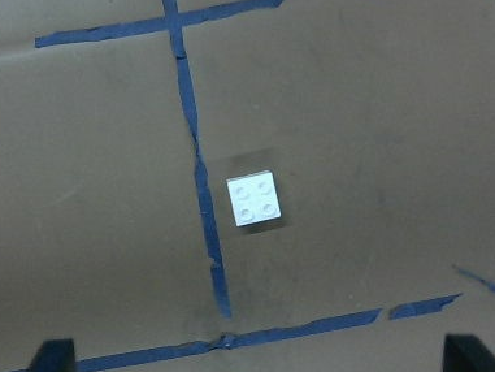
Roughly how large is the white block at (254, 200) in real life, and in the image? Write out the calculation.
Physical size: about 3.2 cm
Edge pixels: (249, 175), (259, 221)
Size in the image = sqrt((259 - 249)^2 + (221 - 175)^2) = 47 px
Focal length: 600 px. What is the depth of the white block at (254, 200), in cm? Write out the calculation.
Depth = focal length * physical size / size in the image = 600 * 3.2 / 47 = 40.9 cm
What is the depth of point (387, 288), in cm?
44.0
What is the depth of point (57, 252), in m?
0.44
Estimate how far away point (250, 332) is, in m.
0.44
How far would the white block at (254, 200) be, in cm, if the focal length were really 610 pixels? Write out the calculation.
Depth = focal length * physical size / size in the image = 610 * 3.2 / 47 = 41.5 cm
